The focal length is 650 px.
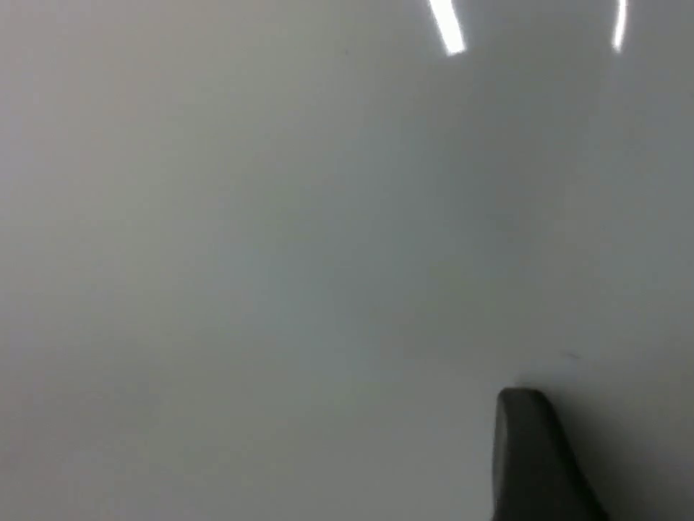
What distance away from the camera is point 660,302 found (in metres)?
0.102

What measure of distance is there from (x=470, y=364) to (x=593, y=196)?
3.8 cm

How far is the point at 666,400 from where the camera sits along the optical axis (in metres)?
0.106

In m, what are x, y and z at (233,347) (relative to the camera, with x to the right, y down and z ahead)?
(-0.025, 0.019, 0.142)

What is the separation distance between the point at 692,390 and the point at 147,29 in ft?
0.374

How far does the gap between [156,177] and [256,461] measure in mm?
67

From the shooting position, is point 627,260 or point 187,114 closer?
point 627,260

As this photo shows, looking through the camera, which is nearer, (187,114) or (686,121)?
(686,121)

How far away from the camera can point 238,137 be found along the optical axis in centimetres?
12.4

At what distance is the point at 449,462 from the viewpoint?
12.7cm

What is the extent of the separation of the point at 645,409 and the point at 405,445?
4.7 centimetres

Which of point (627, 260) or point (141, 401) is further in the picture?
point (141, 401)

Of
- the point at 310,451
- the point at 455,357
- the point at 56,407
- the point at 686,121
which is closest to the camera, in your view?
the point at 686,121

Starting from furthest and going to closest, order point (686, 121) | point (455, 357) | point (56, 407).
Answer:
point (56, 407), point (455, 357), point (686, 121)

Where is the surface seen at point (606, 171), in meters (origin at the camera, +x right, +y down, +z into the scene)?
(0.040, -0.014, 0.100)

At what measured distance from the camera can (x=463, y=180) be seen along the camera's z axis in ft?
0.360

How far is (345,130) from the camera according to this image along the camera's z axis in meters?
0.115

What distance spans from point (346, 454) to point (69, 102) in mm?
92

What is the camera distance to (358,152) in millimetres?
116

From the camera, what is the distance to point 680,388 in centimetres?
10.4

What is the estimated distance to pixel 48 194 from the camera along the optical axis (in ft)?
0.482

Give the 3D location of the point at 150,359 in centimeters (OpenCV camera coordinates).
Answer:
(-4.5, 2.3, 15.2)

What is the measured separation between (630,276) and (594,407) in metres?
0.024
